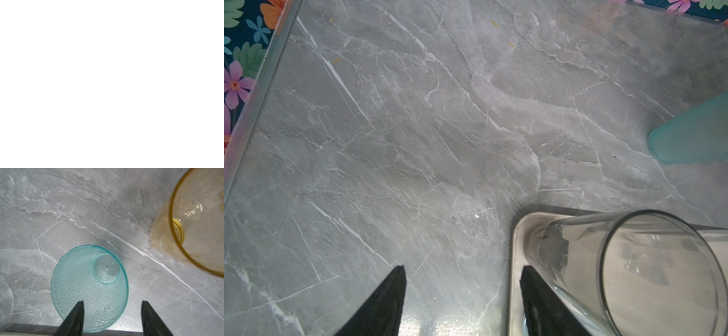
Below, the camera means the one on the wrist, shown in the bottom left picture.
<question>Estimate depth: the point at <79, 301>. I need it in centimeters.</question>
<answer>9 centimeters.</answer>
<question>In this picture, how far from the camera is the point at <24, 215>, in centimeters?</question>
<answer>25 centimeters.</answer>
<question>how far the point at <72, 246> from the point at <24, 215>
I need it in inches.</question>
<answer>5 inches.</answer>
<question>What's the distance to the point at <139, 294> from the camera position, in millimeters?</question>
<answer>225 millimeters.</answer>
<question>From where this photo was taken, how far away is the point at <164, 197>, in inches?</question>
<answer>8 inches.</answer>
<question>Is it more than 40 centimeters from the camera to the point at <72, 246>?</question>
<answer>No.</answer>
